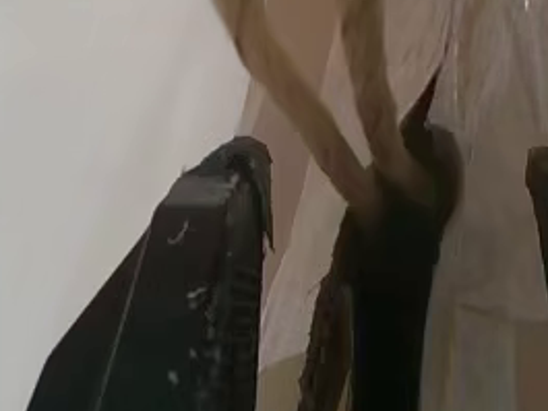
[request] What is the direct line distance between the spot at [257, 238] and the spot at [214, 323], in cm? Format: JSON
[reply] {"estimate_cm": 1.8}
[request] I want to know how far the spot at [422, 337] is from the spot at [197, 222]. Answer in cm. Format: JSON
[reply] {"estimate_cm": 3.6}
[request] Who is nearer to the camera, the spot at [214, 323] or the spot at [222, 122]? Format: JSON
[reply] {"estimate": "spot at [214, 323]"}
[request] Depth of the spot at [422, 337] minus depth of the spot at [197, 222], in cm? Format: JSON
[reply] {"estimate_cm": 2.1}
